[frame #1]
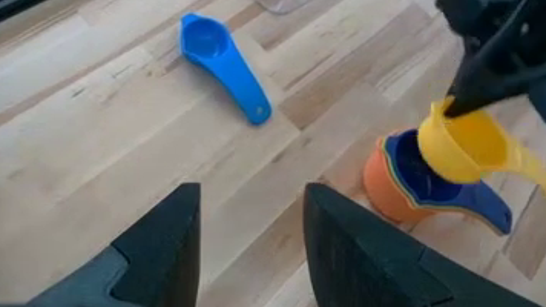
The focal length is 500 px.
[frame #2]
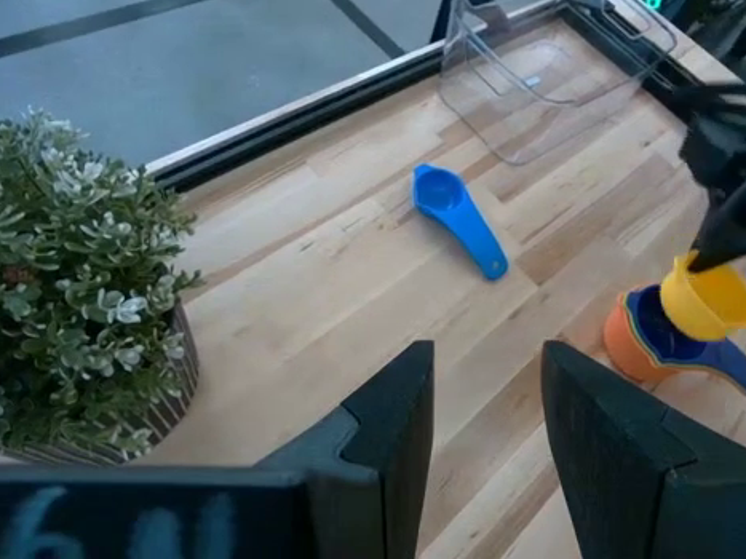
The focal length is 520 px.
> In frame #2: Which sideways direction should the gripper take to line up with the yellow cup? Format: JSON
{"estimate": "right"}
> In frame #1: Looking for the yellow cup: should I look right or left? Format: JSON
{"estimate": "right"}
